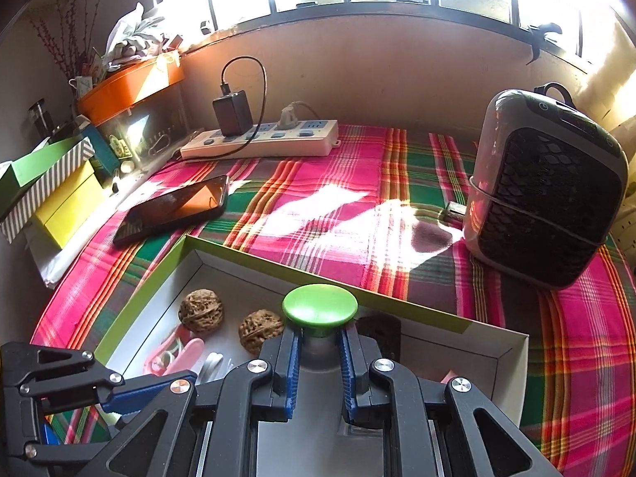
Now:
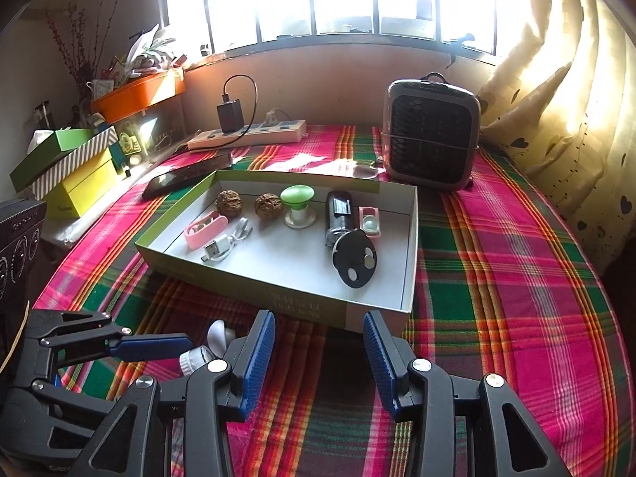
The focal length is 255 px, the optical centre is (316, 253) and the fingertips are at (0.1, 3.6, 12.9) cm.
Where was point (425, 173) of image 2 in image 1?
[527, 265]
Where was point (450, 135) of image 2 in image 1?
[581, 215]
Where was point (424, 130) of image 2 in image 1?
[545, 198]
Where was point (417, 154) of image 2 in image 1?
[523, 233]
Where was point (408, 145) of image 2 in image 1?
[517, 221]
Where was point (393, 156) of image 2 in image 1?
[487, 231]
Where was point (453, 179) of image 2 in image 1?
[564, 281]
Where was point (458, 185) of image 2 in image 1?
[566, 286]
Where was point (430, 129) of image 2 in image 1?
[554, 198]
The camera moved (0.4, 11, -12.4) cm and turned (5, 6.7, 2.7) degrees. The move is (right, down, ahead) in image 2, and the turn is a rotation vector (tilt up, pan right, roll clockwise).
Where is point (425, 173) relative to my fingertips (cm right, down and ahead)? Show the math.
Same point in image 1: (527, 265)
Lens distortion: too large to triangulate
Depth ~ 27.4 cm
Right of the camera ~ 13.0 cm
Down from the camera ~ -9.5 cm
From the fingertips = (right, down, depth) - fingertips = (13.0, -9.5, 27.4) - (0.1, 3.6, 12.9) = (12.9, -13.1, 14.5) cm
Would the fingertips close on that exact spot? no
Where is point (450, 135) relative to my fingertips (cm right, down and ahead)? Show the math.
Same point in image 1: (581, 215)
Lens distortion: too large to triangulate
Depth ~ 23.2 cm
Right of the camera ~ 14.9 cm
Down from the camera ~ -13.1 cm
From the fingertips = (right, down, depth) - fingertips = (14.9, -13.1, 23.2) - (0.1, 3.6, 12.9) = (14.8, -16.7, 10.3) cm
Would the fingertips close on that exact spot? no
